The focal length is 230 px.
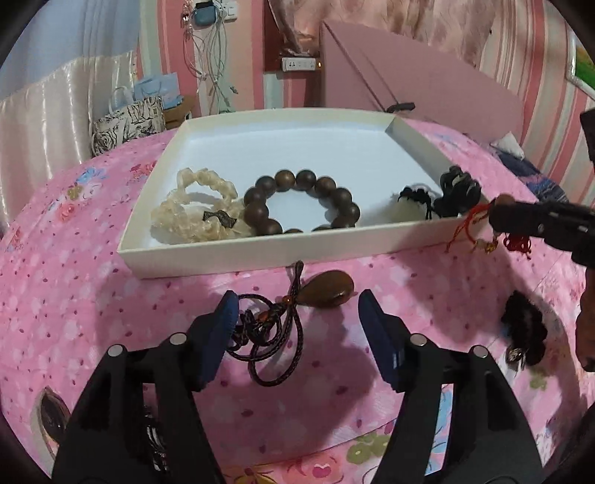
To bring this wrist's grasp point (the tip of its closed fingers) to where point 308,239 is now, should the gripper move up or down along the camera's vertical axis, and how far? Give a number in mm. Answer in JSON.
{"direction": "up", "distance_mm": 34}

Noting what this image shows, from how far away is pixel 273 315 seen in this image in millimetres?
121

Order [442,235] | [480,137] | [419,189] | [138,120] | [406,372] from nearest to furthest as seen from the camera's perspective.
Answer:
[406,372] → [442,235] → [419,189] → [138,120] → [480,137]

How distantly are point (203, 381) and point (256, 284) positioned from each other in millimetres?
84

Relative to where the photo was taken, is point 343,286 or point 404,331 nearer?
point 404,331

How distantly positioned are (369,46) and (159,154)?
3.145 feet

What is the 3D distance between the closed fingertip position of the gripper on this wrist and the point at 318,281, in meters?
0.016

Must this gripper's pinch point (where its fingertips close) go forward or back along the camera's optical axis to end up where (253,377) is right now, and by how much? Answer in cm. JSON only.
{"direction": "back", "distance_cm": 2.8}

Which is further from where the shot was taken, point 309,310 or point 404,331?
point 309,310

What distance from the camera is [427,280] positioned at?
14.4 centimetres

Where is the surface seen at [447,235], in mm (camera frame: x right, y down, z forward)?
(123, -2, 159)

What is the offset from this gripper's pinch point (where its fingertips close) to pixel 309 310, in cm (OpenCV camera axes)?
(0.8, 0.8, 0.1)

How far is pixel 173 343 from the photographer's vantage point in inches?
2.66

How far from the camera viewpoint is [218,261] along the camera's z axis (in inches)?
5.31

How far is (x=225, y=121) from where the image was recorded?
27.9 cm

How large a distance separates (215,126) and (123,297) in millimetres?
250

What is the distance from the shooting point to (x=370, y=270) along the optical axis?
0.496ft

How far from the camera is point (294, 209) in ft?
0.609

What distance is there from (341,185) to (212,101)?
2.840 ft

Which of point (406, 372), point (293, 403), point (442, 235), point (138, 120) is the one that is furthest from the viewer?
point (138, 120)

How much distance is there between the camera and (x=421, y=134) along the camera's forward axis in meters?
0.256

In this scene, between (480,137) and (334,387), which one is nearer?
(334,387)

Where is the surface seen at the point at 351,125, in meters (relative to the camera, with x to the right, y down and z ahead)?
(0.083, -0.169, 0.313)

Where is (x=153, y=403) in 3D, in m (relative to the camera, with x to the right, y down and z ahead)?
(-0.078, 0.090, 0.083)

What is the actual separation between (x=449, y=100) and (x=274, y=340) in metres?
1.390

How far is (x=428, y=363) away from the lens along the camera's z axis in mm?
57

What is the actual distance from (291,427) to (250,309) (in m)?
0.072
